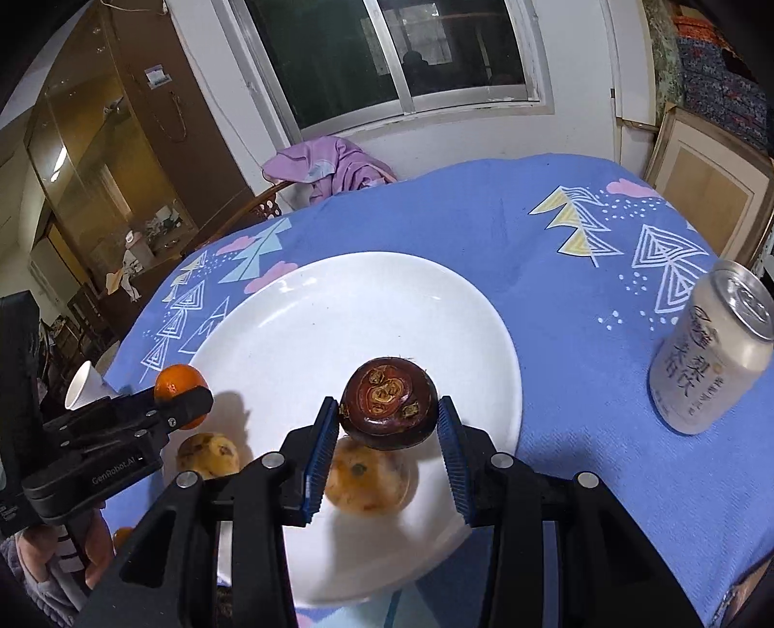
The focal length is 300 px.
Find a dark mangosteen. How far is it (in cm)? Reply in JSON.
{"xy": [388, 404], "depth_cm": 11.1}
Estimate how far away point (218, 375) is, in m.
0.23
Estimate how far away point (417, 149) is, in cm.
104.3
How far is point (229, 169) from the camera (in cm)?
107.0
